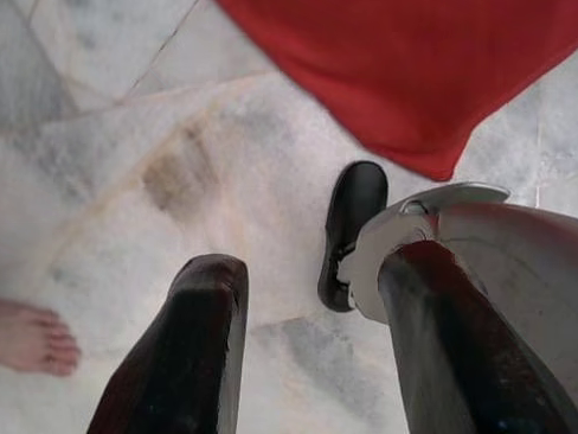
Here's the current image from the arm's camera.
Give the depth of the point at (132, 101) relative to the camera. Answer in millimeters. 614 mm
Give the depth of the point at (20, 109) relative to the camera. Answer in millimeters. 616 mm
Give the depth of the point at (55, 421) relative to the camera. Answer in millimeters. 647 mm
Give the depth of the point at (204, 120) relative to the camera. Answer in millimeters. 615 mm
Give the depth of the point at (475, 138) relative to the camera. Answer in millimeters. 617 mm
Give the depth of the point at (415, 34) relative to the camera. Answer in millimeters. 465 mm
